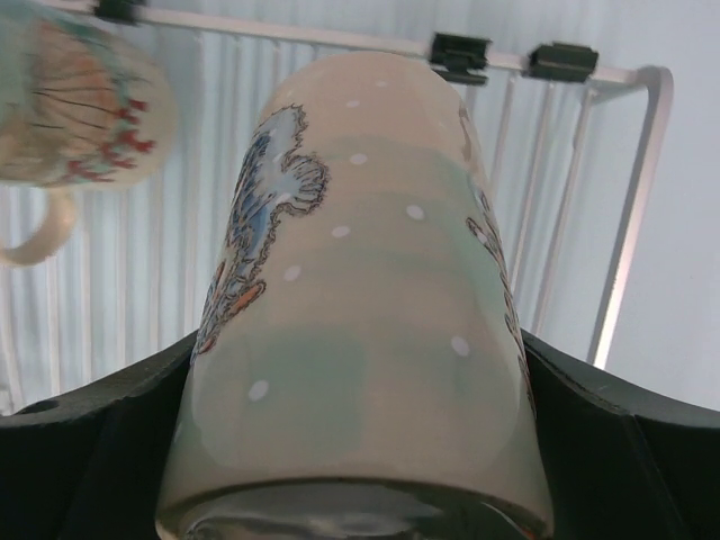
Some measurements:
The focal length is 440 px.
more distant: the point at [176, 251] or the cream cup at pixel [360, 226] - the point at [176, 251]
more distant: the point at [523, 56] or the point at [547, 218] - the point at [547, 218]
